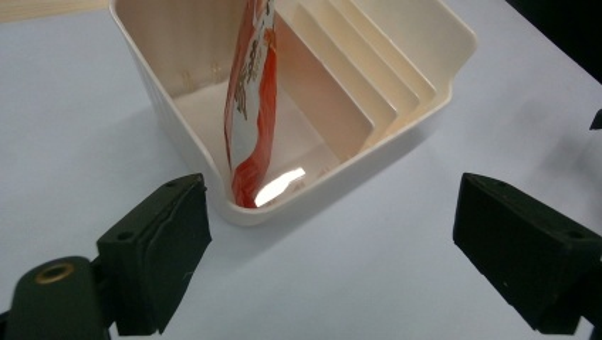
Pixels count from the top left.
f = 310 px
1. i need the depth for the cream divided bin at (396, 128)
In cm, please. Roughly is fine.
23 cm or so.
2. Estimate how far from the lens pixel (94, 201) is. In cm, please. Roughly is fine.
Somewhere near 20 cm.
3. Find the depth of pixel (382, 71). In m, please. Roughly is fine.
About 0.24 m from the camera.
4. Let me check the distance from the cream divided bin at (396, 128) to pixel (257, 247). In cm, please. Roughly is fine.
About 13 cm, straight-line.
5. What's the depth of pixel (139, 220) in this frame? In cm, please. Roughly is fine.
7 cm.
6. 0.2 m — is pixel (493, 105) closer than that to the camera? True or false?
False
